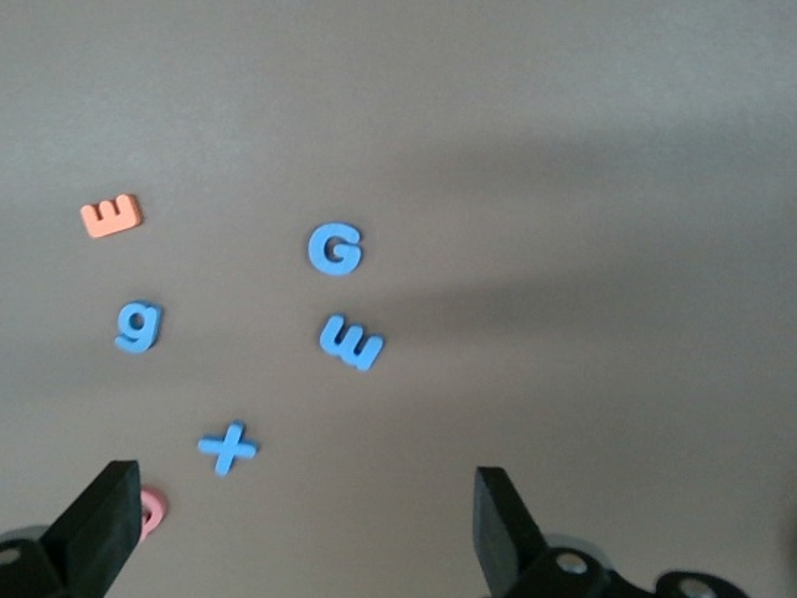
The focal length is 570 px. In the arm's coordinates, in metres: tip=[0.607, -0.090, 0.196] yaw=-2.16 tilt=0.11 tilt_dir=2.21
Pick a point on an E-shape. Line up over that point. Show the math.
E-shape: pixel (354, 343)
Where the gripper would land: (338, 319)
Error right in the picture ~ 0.010 m
Error up in the picture ~ -0.015 m
Picture right, in the arm's axes = (cos(yaw), sin(yaw)) = (cos(-2.16), sin(-2.16)) = (-0.556, -0.831)
Picture up, in the arm's axes = (-sin(yaw), cos(yaw)) = (0.831, -0.556)
Move = error right * picture right + error up * picture up = 0.010 * (-0.556, -0.831) + (-0.015) * (0.831, -0.556) = (-0.018, 0.000) m
New position = tip + move = (0.607, -0.090) + (-0.018, 0.000) = (0.589, -0.090) m
Length of the move = sqrt((-0.018)**2 + 0.000**2) = 0.018 m
Lined up before moving (within 0.02 m)? 0.018 < 0.02, so yes
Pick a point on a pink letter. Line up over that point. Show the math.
Pink letter: pixel (153, 512)
Where the gripper would land: (338, 319)
Error right in the picture ~ -0.130 m
Error up in the picture ~ -0.138 m
Picture right, in the arm's axes = (cos(yaw), sin(yaw)) = (cos(-2.16), sin(-2.16)) = (-0.556, -0.831)
Picture up, in the arm's axes = (-sin(yaw), cos(yaw)) = (0.831, -0.556)
Move = error right * picture right + error up * picture up = -0.130 * (-0.556, -0.831) + (-0.138) * (0.831, -0.556) = (-0.042, 0.185) m
New position = tip + move = (0.607, -0.090) + (-0.042, 0.185) = (0.565, 0.095) m
Length of the move = sqrt((-0.042)**2 + 0.185**2) = 0.190 m
Lined up before moving (within 0.02 m)? 0.190 >= 0.02, so no
